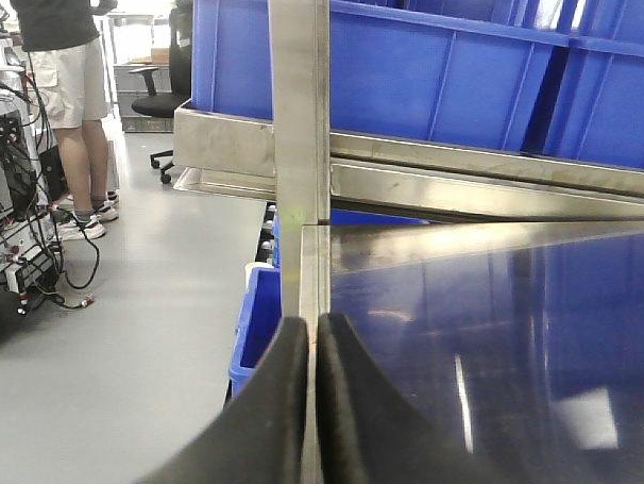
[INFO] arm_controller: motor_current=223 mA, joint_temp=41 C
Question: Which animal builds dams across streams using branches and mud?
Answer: The beaver

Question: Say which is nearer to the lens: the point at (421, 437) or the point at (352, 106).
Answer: The point at (421, 437)

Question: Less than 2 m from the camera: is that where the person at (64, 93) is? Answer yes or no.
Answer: No

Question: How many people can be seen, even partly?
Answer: Just one

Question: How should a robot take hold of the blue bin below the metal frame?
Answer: Grip it by the rim and lift gently

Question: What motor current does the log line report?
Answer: The log line reports a motor current of 223 mA.

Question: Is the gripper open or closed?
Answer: The gripper looks closed, with its dark fingers together.

